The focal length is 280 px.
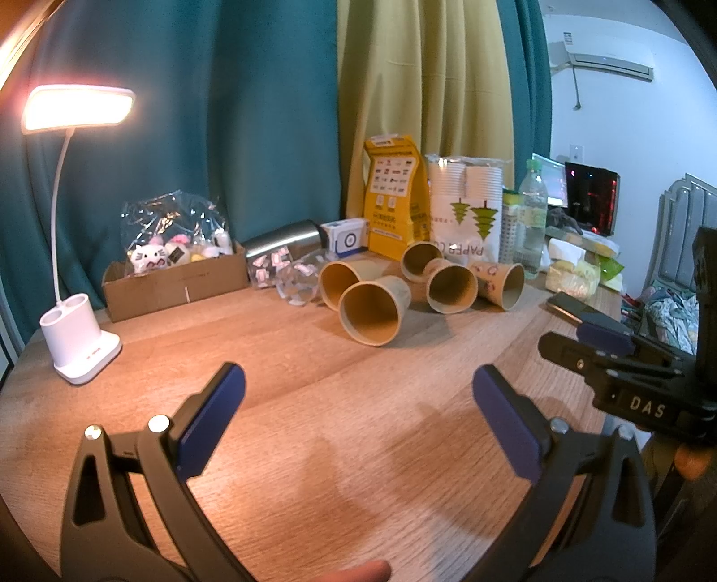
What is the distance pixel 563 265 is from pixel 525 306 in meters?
0.132

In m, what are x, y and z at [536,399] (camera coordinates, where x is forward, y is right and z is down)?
(0.211, 0.176, 0.105)

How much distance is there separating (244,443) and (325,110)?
0.599 metres

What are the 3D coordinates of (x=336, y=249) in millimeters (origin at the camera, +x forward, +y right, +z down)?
(585, -42, -92)

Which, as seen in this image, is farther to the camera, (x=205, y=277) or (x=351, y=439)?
(x=205, y=277)

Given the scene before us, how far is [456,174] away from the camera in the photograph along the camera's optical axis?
0.458 m

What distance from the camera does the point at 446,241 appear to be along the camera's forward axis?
50.3 centimetres

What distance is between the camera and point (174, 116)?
1.105ft

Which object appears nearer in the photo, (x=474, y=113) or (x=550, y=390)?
(x=550, y=390)

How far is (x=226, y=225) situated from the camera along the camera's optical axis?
1.559 ft

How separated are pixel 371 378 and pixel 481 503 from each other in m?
0.157

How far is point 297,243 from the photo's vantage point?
0.500 m

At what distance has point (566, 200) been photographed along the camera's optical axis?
1.430 m

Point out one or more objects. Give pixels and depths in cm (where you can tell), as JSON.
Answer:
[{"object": "lit white desk lamp", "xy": [80, 344]}, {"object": "wooden table", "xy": [268, 403], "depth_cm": 22.0}]

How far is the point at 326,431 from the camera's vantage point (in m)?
0.197

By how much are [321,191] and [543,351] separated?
0.530 m

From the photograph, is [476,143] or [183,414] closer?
[183,414]

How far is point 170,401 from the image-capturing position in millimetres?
202
